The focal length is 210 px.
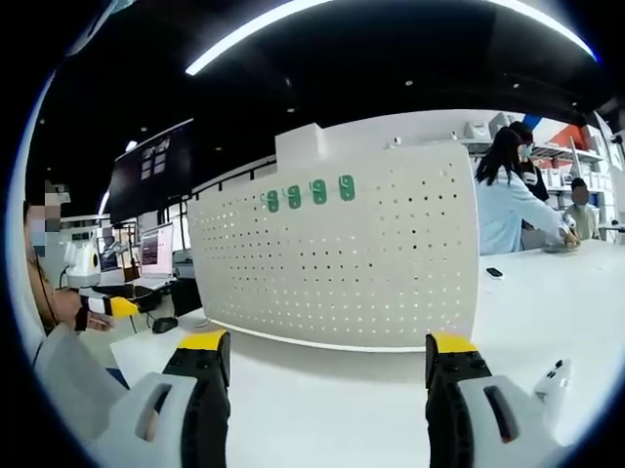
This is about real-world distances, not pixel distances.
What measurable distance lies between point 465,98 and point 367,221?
3075 millimetres

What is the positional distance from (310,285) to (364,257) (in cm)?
12.2

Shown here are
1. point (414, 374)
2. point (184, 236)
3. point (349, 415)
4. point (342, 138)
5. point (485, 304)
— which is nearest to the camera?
point (349, 415)

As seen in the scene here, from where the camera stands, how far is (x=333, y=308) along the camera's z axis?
381mm

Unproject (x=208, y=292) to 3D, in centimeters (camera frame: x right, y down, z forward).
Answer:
(-34.1, 15.6, 52.7)

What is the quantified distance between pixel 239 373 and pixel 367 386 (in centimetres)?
23.5

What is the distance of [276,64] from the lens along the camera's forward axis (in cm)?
168.3

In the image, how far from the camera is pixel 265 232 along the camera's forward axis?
421 mm

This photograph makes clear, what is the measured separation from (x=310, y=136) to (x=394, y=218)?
9.574 feet

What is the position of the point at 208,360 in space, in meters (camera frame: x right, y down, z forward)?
(-0.050, 0.052, 0.067)

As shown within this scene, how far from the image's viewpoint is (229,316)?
504mm

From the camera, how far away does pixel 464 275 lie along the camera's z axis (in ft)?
0.94

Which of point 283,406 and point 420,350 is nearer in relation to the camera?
point 283,406

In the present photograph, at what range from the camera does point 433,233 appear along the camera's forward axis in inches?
11.88

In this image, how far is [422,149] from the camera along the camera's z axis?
0.960 ft

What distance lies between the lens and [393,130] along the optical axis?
97.99 inches

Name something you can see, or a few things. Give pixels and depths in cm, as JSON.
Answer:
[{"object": "pegboard", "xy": [343, 253], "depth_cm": 36.2}]
